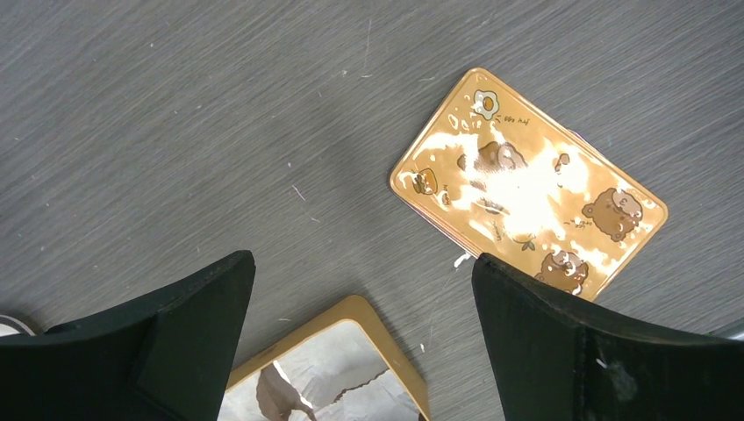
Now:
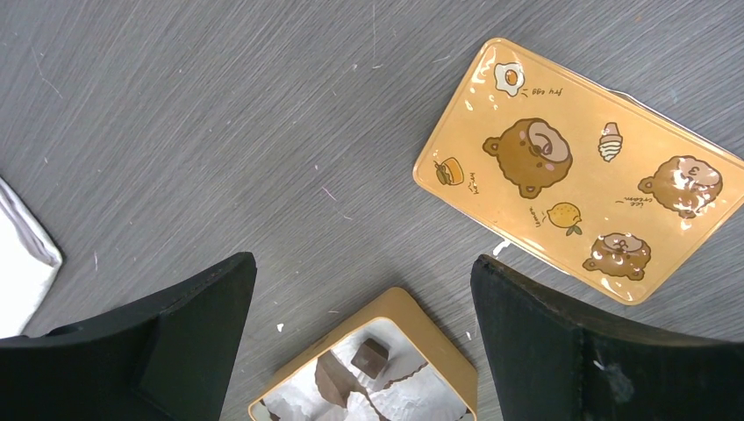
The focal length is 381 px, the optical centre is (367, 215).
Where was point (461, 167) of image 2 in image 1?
[436, 178]
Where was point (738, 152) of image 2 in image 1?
[652, 191]
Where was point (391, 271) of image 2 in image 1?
[352, 278]
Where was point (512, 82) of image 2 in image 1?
[488, 108]
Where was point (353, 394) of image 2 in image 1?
[294, 412]
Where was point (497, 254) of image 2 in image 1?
[458, 265]
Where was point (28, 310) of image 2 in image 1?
out of view
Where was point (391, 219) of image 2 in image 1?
[360, 225]
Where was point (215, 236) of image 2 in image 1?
[157, 228]
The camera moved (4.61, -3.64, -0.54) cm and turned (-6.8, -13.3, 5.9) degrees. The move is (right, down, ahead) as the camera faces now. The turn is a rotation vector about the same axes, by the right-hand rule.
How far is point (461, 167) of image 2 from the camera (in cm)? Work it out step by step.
Match in image 1: (436, 178)
Lens distortion: small
With the camera's turn undone = (436, 178) rotated by (6.8, 13.3, -5.9) degrees = (528, 115)
Parallax in x = 528 - 461 = 67 px
Pixels from centre = 528 - 367 = 161 px
Depth = (focal length * move right - pixels from centre * move ahead) / parallax = (381 * 4.61 - 161 * (-0.54)) / 67 = (1756.41 - (-86.94)) / 67 = 1843.35 / 67 = 27.5 cm
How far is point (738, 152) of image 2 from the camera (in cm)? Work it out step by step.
Match in image 1: (652, 191)
Lens distortion: small
With the camera's turn undone = (652, 191) rotated by (6.8, 13.3, -5.9) degrees = (824, 90)
Parallax in x = 824 - 738 = 86 px
Pixels from centre = 824 - 367 = 457 px
Depth = (focal length * move right - pixels from centre * move ahead) / parallax = (381 * 4.61 - 457 * (-0.54)) / 86 = (1756.41 - (-246.78)) / 86 = 2003.19 / 86 = 23.3 cm
